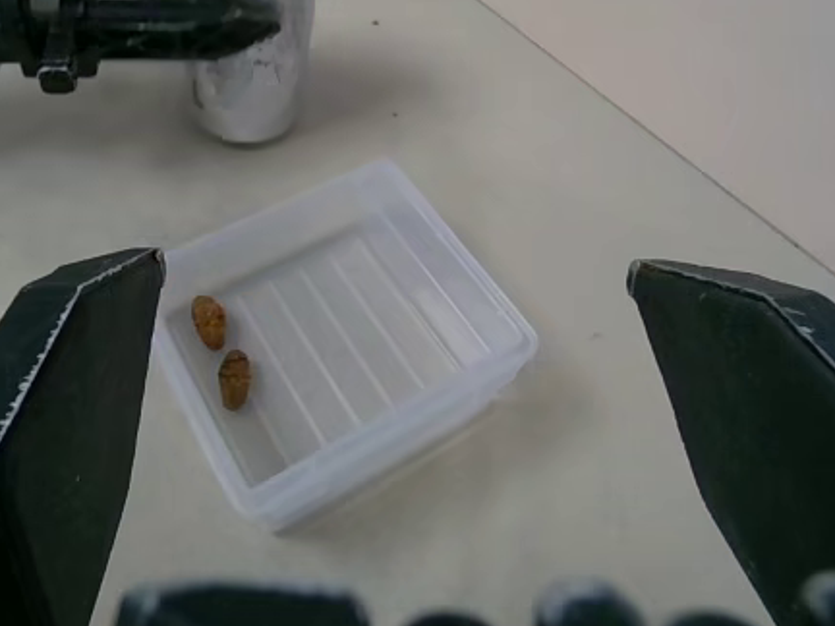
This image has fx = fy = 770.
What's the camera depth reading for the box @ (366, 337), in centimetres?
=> 26.9 cm
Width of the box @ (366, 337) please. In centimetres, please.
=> 11.7 cm
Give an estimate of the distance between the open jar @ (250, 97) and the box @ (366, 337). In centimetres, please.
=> 11.0 cm
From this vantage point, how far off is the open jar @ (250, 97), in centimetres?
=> 31.2 cm
